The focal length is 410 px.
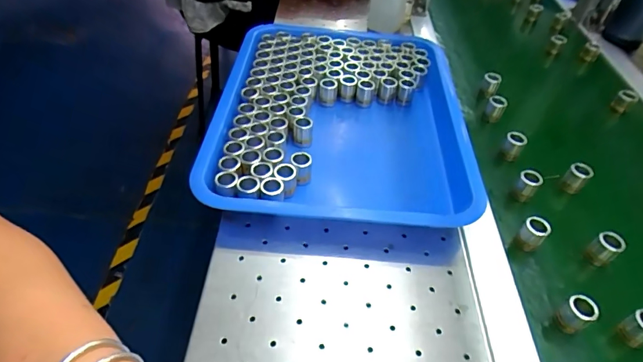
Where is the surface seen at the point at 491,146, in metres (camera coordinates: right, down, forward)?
(0.227, -0.046, 0.548)

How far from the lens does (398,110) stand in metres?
0.562

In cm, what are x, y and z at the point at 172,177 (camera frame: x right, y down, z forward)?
(-47.8, -1.0, 131.7)

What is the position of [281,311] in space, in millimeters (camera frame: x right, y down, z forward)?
(-34, 112, 353)

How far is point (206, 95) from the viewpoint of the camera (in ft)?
4.969

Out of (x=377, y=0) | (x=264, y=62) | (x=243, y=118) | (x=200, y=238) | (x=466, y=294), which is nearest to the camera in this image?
(x=466, y=294)

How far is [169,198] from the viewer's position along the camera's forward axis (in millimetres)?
1264

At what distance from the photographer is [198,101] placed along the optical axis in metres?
1.476

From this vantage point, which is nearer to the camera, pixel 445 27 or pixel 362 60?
pixel 362 60

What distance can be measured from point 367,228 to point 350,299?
0.083m

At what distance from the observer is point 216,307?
354 millimetres

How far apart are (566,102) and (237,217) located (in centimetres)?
76.0

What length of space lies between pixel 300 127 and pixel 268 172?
3.27 inches

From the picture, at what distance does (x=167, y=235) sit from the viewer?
1155 millimetres

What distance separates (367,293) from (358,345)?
0.154ft

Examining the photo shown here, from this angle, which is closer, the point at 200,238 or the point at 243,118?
the point at 243,118

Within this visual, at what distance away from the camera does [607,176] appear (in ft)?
1.898

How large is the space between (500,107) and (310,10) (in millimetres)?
410

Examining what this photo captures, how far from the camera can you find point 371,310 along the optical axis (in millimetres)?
358

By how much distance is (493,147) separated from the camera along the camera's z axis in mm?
542

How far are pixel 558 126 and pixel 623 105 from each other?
0.874 ft

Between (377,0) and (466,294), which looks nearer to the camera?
(466,294)

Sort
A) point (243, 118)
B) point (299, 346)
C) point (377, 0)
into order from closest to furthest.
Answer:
point (299, 346) → point (243, 118) → point (377, 0)
